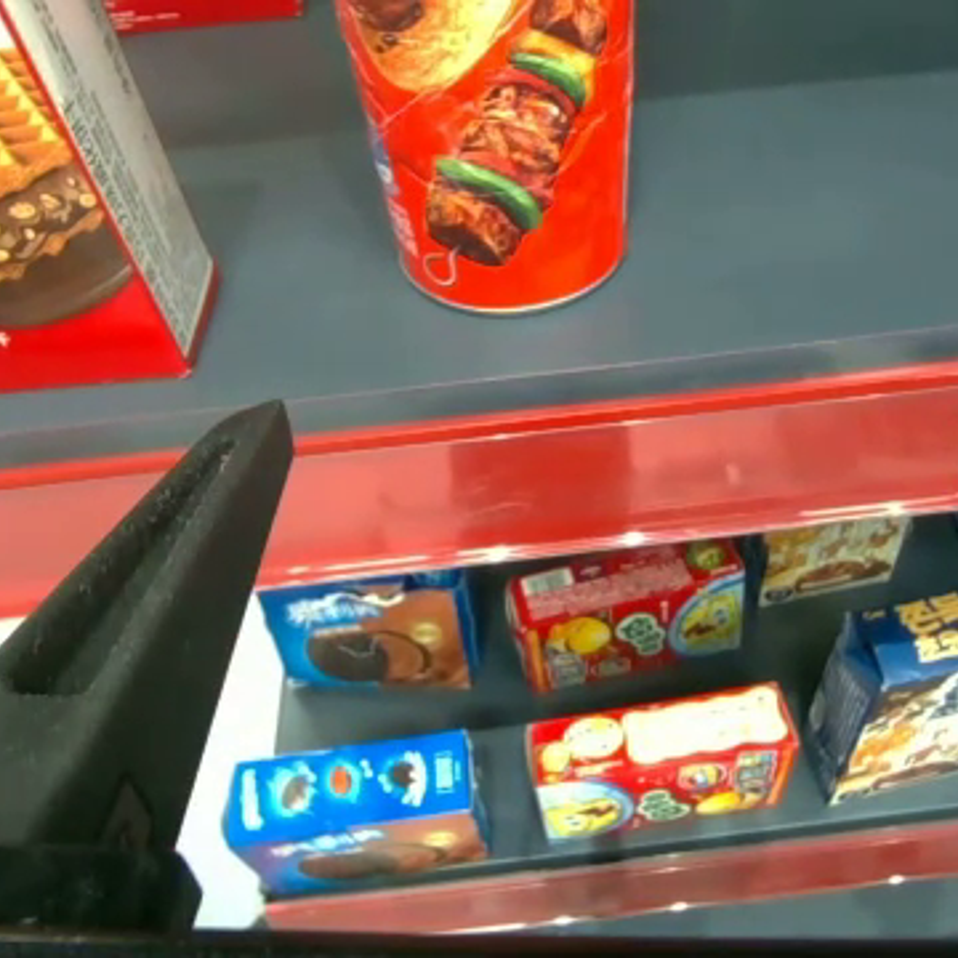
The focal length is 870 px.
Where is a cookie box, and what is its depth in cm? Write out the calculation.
Location: (349, 815)
Opposite edges: (224, 835), (477, 799)
Size in the image = sqrt((477 - 224)^2 + (835 - 799)^2) = 256 px
Actual size: about 13.3 cm
Depth = focal length * actual size / size in the image = 870 * 13.3 / 256 = 45.2 cm
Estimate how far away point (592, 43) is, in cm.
18.5
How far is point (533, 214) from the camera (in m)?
0.207
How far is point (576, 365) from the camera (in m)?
0.215
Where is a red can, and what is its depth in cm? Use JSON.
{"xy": [496, 78], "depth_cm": 18.3}
